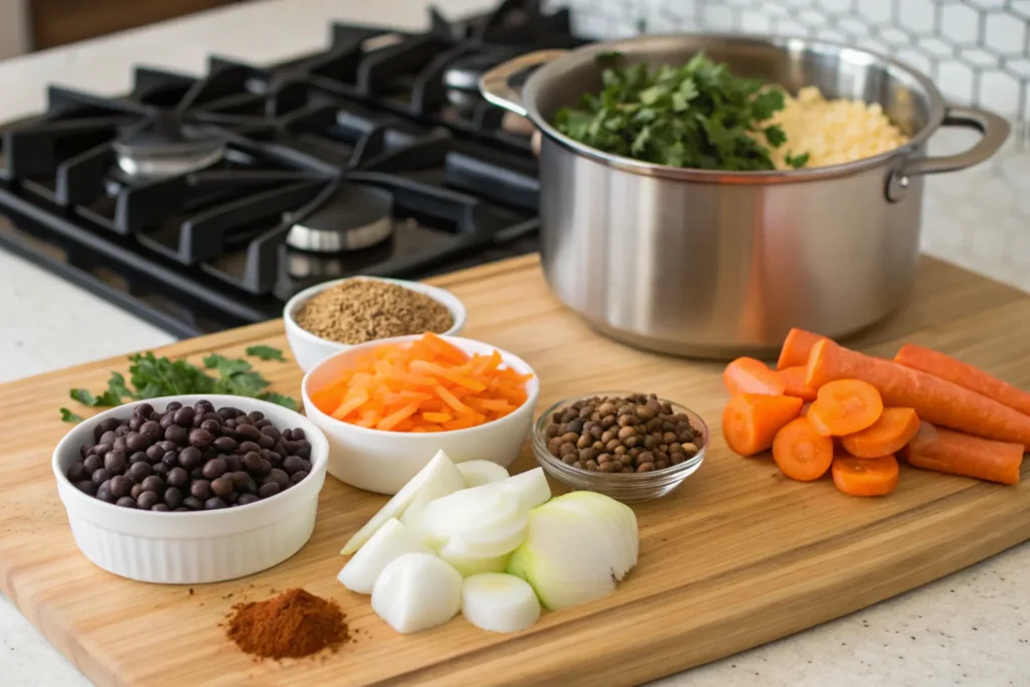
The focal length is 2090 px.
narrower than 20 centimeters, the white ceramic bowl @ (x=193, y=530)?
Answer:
Yes
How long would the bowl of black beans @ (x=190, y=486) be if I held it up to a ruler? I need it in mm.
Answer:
About 116 millimeters
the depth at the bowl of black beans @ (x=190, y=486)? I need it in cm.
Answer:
About 91.4 centimeters
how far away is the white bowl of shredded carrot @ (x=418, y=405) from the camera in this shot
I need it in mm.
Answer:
About 979 millimeters
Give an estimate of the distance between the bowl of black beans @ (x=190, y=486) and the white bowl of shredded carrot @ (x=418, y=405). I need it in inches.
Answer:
About 4.8 inches
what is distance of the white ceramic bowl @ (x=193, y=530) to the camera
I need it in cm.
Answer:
About 89.9 centimeters
